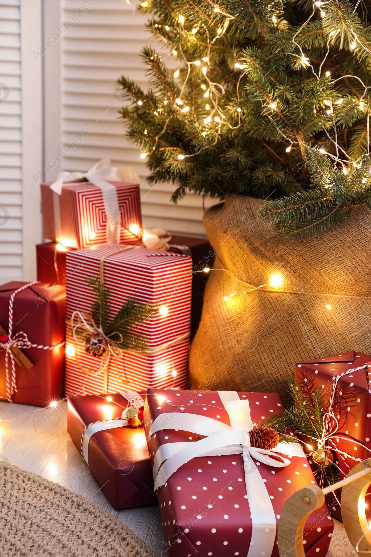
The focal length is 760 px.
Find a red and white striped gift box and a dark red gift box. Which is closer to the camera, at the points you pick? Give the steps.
Red and white striped gift box: pixel (157, 329), depth ≈ 141.5 cm
Dark red gift box: pixel (113, 450), depth ≈ 124.2 cm
Comparison: 124.2 < 141.5
Closer: dark red gift box
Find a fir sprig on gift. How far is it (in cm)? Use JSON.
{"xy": [120, 322], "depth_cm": 140.6}
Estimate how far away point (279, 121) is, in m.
1.28
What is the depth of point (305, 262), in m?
1.32
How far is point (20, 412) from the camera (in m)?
1.48
